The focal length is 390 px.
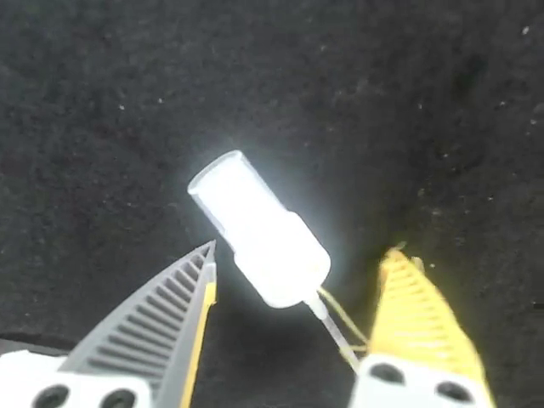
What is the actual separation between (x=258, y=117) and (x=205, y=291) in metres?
0.05

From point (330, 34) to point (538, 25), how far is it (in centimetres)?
5.0

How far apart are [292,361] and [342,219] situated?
66 millimetres

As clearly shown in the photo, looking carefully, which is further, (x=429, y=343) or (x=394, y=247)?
(x=394, y=247)

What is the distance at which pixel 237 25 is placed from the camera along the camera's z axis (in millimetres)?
94

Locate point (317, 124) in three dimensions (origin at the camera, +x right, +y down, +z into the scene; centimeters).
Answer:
(1.5, -2.0, 10.5)

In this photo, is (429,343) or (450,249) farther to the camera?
(450,249)

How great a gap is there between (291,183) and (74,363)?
0.230 feet

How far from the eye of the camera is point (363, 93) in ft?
0.34

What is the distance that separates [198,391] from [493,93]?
148 millimetres

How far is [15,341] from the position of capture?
14.3 cm

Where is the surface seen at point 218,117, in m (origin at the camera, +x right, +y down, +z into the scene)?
(-0.012, -0.022, 0.105)

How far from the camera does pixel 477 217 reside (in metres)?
0.12

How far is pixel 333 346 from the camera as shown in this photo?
148mm

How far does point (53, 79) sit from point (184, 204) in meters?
0.05

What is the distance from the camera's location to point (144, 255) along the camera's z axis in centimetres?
12.5

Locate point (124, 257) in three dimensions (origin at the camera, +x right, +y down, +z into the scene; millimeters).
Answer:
(-45, 19, 126)

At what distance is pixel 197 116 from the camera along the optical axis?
10.5 centimetres

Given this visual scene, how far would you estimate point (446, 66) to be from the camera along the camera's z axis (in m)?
0.10

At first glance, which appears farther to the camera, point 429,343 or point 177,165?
point 177,165

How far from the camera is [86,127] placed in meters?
0.11
